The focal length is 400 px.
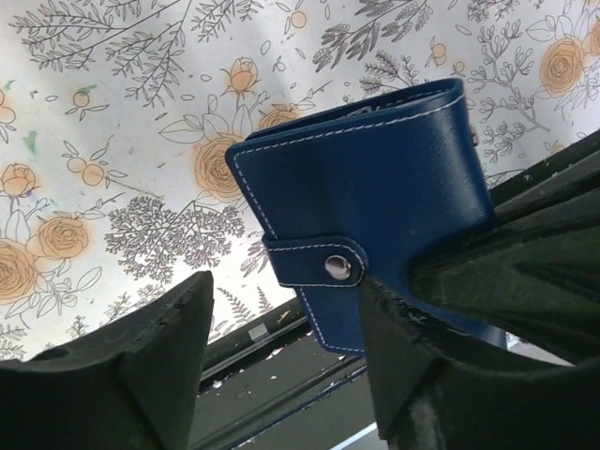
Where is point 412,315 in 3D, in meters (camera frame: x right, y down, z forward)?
(0.028, 0.023, 0.101)

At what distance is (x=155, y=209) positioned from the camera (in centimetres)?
24.8

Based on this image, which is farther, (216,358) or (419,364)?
(216,358)

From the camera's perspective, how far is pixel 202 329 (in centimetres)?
12.7

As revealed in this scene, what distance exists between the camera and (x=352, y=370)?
334 millimetres

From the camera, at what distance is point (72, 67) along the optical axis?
8.34 inches

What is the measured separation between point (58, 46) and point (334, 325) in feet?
0.655

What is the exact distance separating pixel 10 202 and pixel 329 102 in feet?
0.649

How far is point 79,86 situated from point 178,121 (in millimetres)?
55

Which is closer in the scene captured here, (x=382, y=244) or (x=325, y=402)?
(x=382, y=244)

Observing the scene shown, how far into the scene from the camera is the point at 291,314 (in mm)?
304

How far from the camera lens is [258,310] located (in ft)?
0.957

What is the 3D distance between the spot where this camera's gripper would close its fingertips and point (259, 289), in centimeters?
14.2

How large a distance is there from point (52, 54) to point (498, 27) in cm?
28.0

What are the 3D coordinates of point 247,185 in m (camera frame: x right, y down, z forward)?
(-0.017, -0.013, 0.133)

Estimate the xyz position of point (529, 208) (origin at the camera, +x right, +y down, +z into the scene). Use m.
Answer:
(0.067, -0.005, 0.118)

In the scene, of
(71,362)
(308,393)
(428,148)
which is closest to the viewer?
(71,362)

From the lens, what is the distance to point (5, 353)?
24.7cm

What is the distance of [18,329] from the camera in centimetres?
24.5

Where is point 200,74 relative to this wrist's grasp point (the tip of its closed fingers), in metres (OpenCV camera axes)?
(-0.052, -0.108, 0.083)

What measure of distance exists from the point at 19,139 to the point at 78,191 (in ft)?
0.131

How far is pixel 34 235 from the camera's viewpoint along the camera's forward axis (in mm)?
231

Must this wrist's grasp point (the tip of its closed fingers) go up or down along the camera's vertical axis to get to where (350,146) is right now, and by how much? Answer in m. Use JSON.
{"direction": "up", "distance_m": 0.042}

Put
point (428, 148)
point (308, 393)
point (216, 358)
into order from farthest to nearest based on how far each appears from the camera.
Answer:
point (308, 393), point (216, 358), point (428, 148)

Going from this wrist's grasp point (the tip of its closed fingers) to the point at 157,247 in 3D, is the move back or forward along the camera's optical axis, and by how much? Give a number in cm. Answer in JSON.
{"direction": "forward", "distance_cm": 10.6}

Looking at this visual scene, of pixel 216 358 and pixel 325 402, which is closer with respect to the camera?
pixel 216 358
